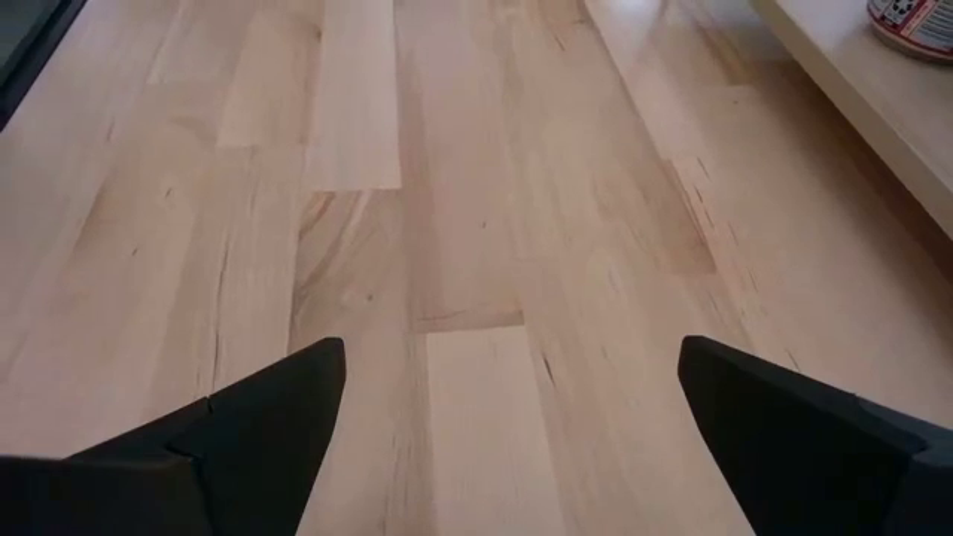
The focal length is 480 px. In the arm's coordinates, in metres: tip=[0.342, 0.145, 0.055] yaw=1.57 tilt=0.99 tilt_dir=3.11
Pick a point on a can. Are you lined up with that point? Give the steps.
Can: pixel (925, 39)
Spot straight below the gripper: (494, 444)
Offset right in the image ≈ 0.214 m
Offset up in the image ≈ 0.184 m
Image right, in the arm's axes = (cos(yaw), sin(yaw)) = (cos(1.57), sin(1.57)) = (0.001, 1.000)
Image up, in the arm's axes = (-sin(yaw), cos(yaw)) = (-1.000, 0.001)
Move = offset right · image right + offset up · image up = 0.214 · (0.001, 1.000) + 0.184 · (-1.000, 0.001) = (-0.184, 0.214) m
New position = tip + move = (0.342, 0.145) + (-0.184, 0.214) = (0.158, 0.359) m
Distance to move = √((-0.184)² + 0.214²) = 0.282 m
Lined up (within 0.02 m)? 0.282 ≥ 0.02, so no
